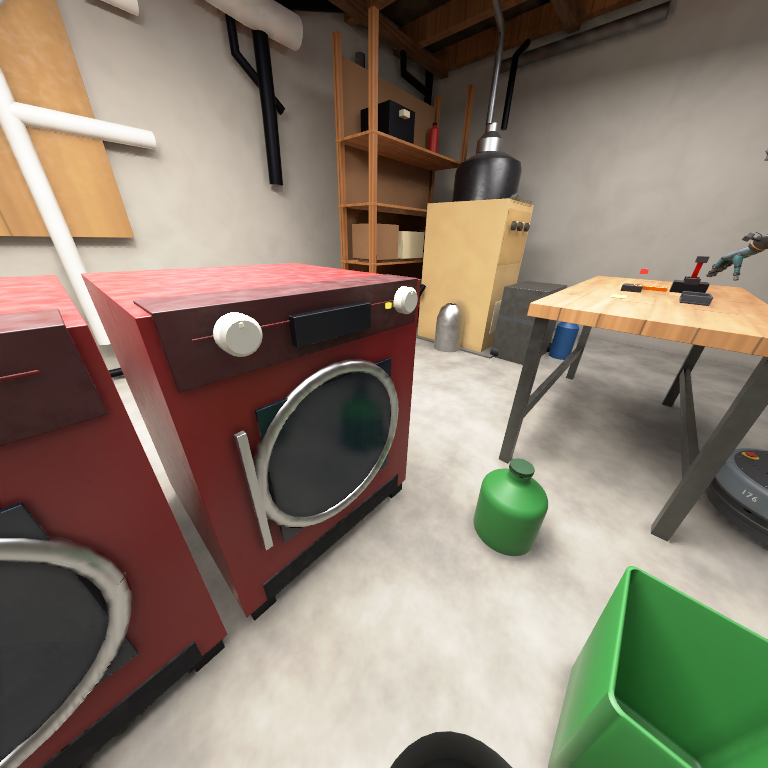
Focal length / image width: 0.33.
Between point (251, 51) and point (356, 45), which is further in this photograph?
point (356, 45)

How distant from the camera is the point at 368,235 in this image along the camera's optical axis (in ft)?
8.795

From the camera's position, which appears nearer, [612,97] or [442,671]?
[442,671]

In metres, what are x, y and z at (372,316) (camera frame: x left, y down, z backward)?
(0.031, -0.180, -0.770)

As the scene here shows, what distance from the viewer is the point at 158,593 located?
578 mm

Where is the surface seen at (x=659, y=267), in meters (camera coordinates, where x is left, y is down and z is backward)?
(-2.687, -1.136, -2.808)

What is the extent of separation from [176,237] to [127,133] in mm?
628

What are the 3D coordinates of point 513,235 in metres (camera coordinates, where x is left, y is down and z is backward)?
(-1.114, -1.277, -2.476)

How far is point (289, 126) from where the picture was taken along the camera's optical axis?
263.9cm

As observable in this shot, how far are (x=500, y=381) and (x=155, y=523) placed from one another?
2211mm

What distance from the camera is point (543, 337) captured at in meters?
1.137

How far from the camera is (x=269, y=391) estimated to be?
61.7 centimetres

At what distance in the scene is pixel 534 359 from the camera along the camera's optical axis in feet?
3.892

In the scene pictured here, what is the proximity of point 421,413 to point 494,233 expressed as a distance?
1664 millimetres

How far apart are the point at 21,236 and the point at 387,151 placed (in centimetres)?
272.4

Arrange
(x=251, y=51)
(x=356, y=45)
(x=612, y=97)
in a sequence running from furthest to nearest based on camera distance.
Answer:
1. (x=356, y=45)
2. (x=612, y=97)
3. (x=251, y=51)

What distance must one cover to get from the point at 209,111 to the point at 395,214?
1774 millimetres

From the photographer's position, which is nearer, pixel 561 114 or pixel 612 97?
pixel 612 97

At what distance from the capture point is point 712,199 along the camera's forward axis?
97.07 inches

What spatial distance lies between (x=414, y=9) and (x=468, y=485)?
4.472m

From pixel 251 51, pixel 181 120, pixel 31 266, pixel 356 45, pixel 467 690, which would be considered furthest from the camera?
pixel 356 45

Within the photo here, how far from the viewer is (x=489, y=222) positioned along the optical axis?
2366 mm

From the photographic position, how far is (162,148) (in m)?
2.081
